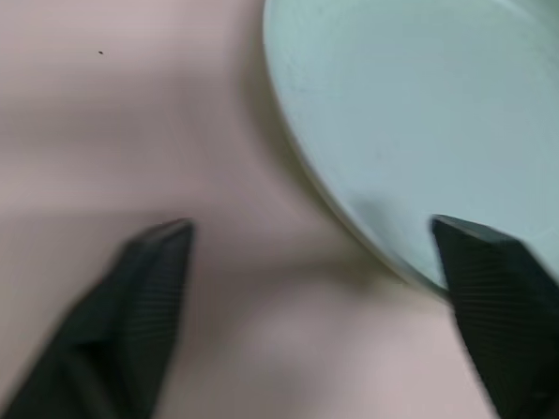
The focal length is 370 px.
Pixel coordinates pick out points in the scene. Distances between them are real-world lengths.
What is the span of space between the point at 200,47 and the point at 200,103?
0.025m

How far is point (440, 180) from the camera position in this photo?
0.133 metres

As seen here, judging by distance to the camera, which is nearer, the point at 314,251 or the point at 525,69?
the point at 314,251

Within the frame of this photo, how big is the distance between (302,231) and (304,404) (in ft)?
0.176

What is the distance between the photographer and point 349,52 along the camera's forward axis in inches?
5.59

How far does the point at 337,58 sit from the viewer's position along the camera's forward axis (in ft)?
0.456

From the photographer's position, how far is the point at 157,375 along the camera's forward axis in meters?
0.075

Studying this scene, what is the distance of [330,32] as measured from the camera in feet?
0.462

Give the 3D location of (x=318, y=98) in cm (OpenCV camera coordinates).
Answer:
(1.4, -3.9, 13.1)

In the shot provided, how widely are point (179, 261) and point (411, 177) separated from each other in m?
0.084

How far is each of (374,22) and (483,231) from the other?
105 millimetres

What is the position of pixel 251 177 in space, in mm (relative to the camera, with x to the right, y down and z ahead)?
(-10, -11, 133)

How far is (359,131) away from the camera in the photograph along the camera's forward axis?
0.432 ft

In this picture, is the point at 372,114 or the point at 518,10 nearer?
the point at 372,114

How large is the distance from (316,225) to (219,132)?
4.9cm

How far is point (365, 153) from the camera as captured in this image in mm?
129

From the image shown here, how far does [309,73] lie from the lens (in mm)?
132

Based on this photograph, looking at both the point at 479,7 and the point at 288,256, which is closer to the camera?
the point at 288,256

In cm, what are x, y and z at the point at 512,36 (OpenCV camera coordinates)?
(11.8, -8.8, 18.5)

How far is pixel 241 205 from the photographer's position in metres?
0.127

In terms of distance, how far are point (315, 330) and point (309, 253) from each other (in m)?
0.025
